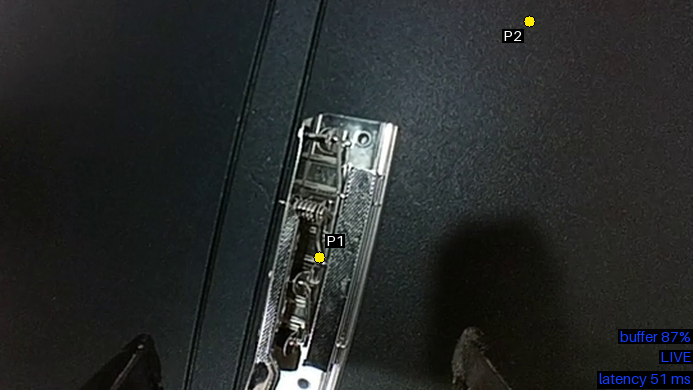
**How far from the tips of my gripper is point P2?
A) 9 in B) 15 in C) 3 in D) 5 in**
D

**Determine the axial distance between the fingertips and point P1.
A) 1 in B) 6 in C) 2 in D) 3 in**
C

